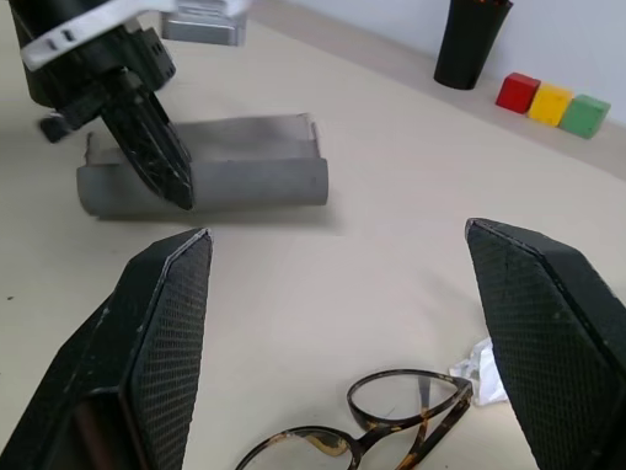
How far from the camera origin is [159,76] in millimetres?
271

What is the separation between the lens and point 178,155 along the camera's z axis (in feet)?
0.902

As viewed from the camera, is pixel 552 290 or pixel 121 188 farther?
pixel 121 188

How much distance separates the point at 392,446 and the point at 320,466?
3.5cm

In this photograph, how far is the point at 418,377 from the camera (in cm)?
25.1

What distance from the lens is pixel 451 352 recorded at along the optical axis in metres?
0.269

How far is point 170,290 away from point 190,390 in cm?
1.9

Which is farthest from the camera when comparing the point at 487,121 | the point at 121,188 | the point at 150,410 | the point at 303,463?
the point at 487,121

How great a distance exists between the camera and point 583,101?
0.602 meters

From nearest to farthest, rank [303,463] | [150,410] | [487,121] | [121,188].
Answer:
[150,410]
[303,463]
[121,188]
[487,121]

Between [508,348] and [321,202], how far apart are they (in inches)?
9.17

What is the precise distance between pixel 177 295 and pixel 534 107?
0.658 meters

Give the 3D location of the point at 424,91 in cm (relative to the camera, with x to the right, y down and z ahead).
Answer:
(14.8, -18.9, 63.9)

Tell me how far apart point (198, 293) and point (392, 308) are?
213 mm

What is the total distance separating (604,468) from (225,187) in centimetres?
25.3

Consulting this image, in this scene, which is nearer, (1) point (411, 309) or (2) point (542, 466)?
(2) point (542, 466)

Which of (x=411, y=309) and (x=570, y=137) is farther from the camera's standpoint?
(x=570, y=137)

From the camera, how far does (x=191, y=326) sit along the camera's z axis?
0.275 feet

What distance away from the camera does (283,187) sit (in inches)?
11.79

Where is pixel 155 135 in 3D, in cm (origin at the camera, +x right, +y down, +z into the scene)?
(-8.6, -5.4, 26.1)

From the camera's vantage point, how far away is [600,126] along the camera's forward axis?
0.649 meters

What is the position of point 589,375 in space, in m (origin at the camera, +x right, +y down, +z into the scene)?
(0.035, 0.018, 0.064)

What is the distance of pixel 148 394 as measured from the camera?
63 millimetres
